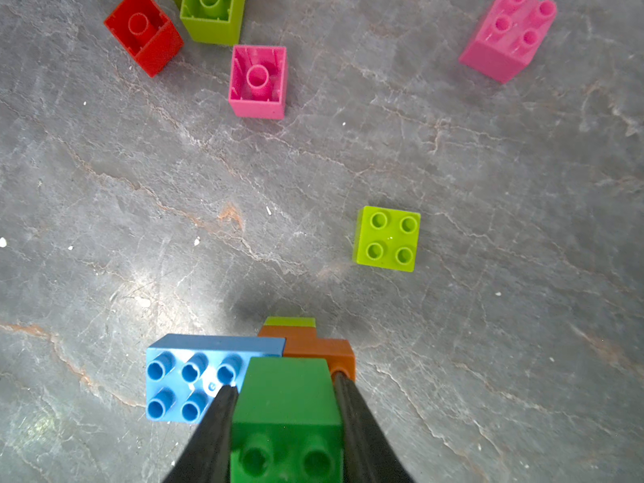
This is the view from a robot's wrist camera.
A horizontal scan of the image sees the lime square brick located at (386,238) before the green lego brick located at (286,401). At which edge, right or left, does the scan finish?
Left.
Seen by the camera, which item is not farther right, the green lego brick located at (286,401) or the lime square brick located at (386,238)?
The green lego brick.
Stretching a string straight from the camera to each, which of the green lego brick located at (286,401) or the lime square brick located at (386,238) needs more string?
The lime square brick.
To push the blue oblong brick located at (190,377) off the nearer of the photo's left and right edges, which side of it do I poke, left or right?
Right.
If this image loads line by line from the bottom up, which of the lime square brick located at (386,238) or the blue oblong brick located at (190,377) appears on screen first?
The blue oblong brick.
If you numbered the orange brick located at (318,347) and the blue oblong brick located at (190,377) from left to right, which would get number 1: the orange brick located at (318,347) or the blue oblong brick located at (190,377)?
The blue oblong brick.
